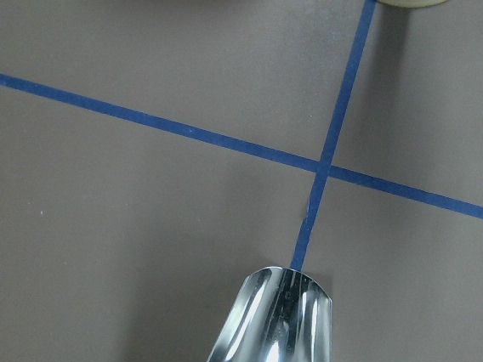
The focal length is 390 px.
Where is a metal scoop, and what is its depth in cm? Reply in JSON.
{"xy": [269, 360], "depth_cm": 29.6}
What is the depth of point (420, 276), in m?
0.327
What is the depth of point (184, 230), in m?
0.330
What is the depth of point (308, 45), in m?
0.343
